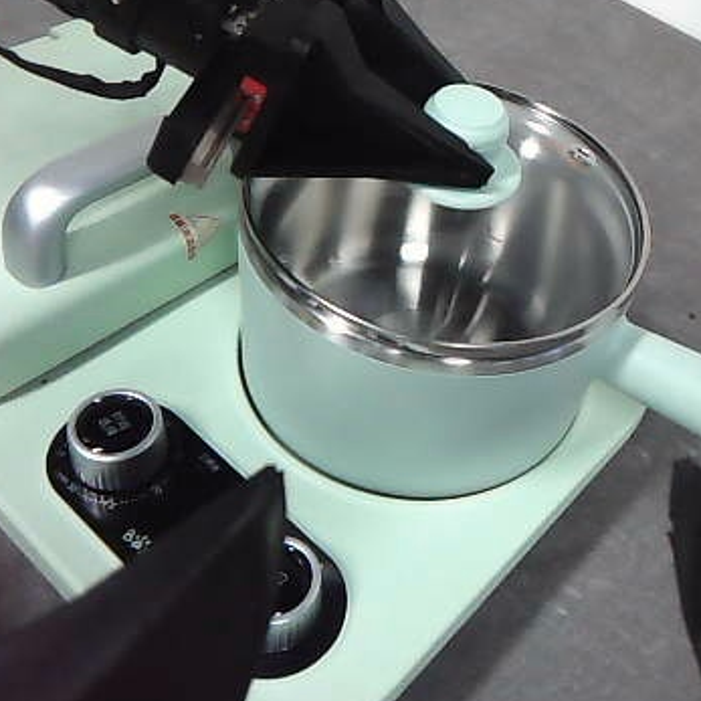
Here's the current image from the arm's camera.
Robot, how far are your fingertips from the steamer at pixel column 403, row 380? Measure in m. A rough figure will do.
0.18 meters

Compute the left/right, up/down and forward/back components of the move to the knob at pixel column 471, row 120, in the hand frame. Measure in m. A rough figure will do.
Left by 0.00 meters, up by 0.01 meters and forward by 0.22 meters

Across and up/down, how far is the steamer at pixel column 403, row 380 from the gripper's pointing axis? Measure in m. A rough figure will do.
Left by 0.03 meters and down by 0.07 meters

